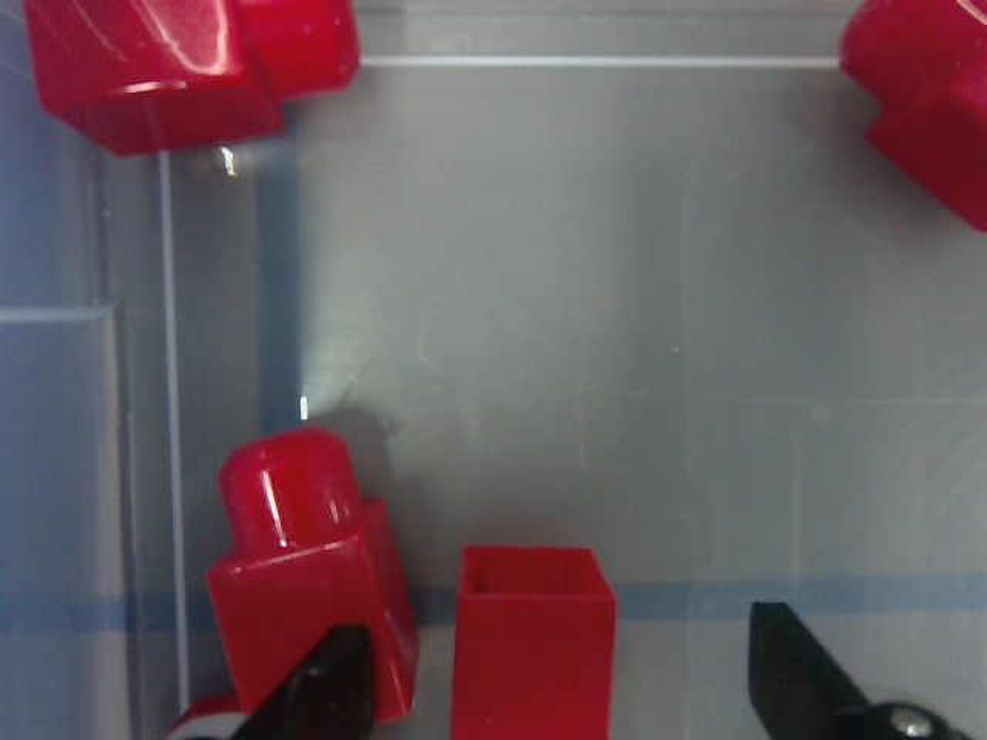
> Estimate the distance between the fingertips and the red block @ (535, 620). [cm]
2.5 centimeters in a straight line.
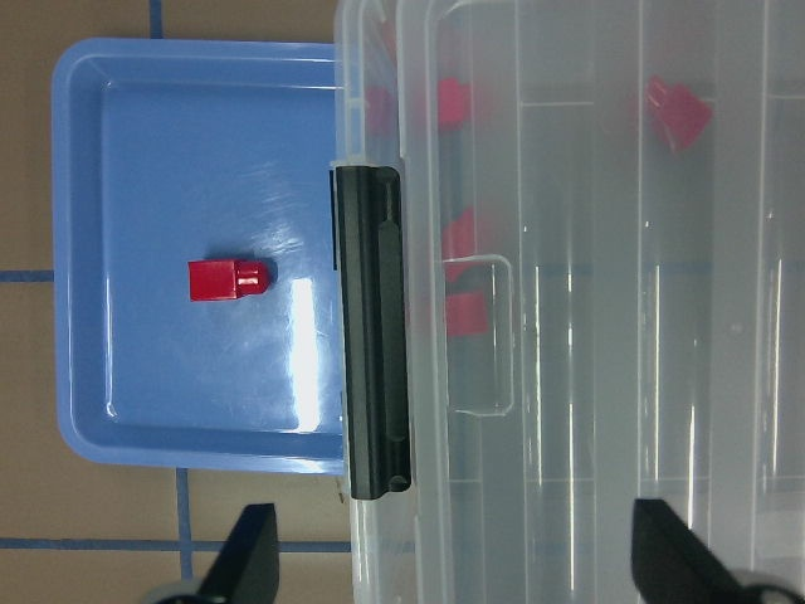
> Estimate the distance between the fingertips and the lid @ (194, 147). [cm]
40.2 centimeters in a straight line.
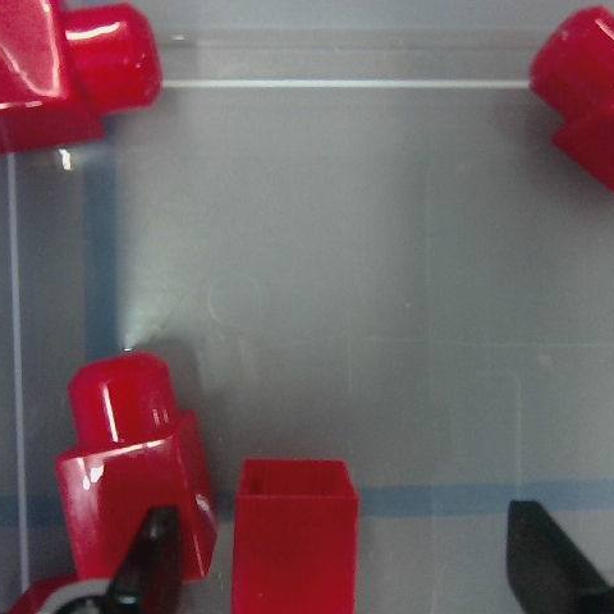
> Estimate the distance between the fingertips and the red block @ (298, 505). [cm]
1.9 centimeters in a straight line.
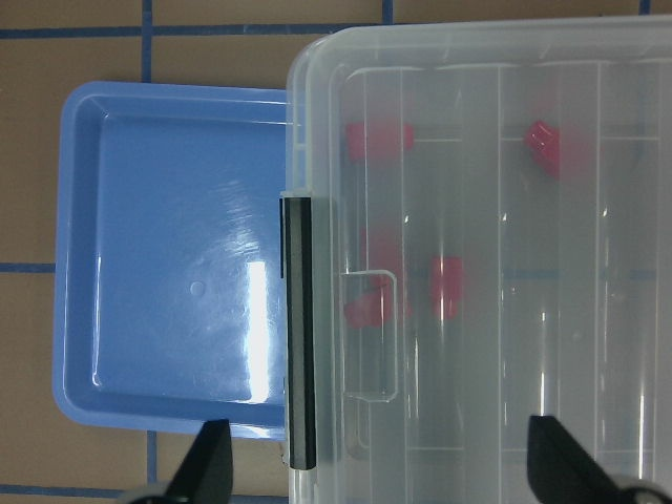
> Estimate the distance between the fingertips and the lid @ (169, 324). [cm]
38.2 centimeters in a straight line.
